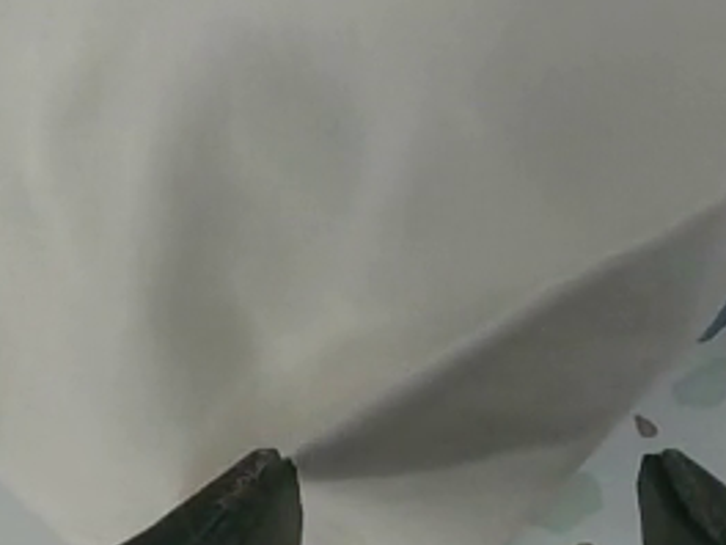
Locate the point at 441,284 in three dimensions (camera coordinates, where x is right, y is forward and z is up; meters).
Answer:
(0.012, 0.161, -0.002)

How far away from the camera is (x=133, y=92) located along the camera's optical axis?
6.13 inches

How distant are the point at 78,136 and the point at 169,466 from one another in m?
0.060

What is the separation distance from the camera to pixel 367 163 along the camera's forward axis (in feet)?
0.505

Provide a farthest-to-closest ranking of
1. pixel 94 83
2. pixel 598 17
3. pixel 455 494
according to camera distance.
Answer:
1. pixel 455 494
2. pixel 94 83
3. pixel 598 17

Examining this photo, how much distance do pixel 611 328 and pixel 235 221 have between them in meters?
0.058

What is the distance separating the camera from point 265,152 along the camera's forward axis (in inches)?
6.17

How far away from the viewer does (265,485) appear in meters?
0.127

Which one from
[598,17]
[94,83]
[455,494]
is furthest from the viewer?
[455,494]

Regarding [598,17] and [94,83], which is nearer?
[598,17]

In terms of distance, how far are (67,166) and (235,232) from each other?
26 millimetres

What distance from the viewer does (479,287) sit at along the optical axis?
0.523ft

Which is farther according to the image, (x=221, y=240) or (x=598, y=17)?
(x=221, y=240)

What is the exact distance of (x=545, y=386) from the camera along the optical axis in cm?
16.5

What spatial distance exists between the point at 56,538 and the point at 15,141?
0.277ft

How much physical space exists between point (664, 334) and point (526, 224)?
0.027 meters

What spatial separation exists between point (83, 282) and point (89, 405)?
2.5 cm

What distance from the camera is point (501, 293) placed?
6.26 inches

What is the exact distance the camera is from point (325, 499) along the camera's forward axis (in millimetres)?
181

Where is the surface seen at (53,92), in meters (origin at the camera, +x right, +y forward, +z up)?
(-0.043, 0.158, 0.025)

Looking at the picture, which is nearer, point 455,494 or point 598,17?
point 598,17

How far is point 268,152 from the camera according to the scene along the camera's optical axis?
0.157m

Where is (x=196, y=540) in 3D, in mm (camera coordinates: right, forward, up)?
(-16, 106, -26)
